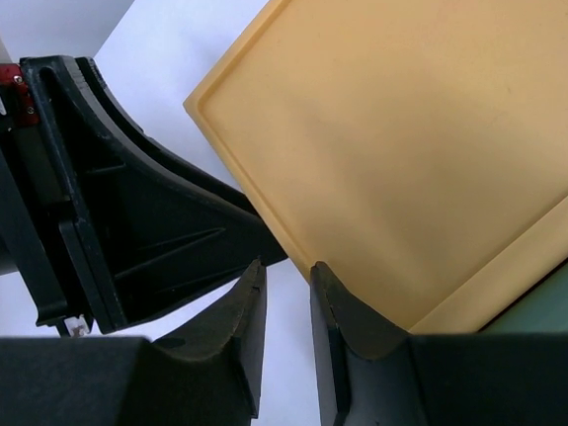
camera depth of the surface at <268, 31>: 202 mm
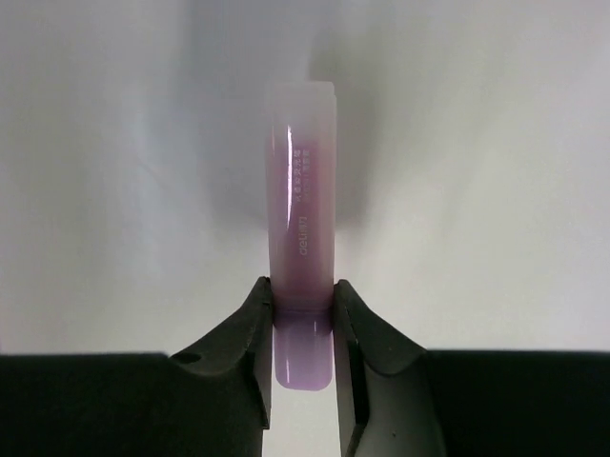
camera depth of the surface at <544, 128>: 166 mm
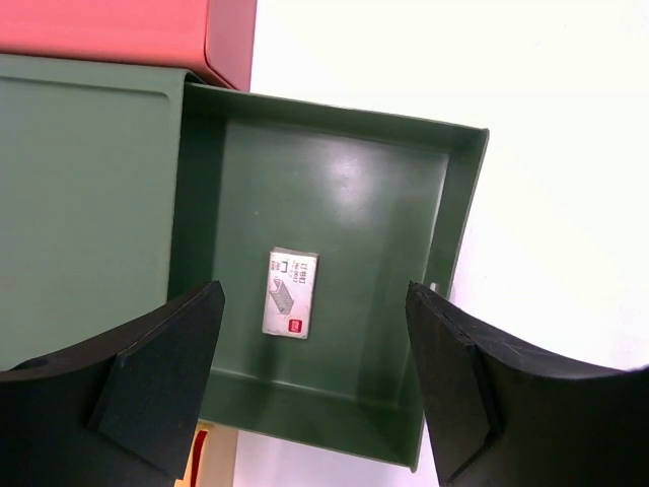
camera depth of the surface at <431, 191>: 257 mm
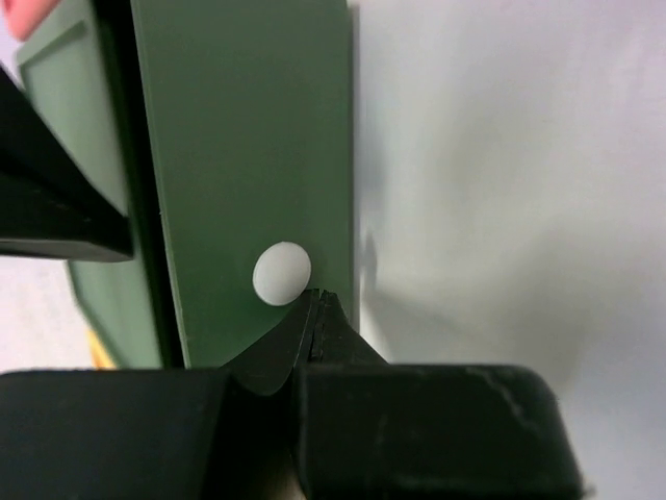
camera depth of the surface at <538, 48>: 98 mm
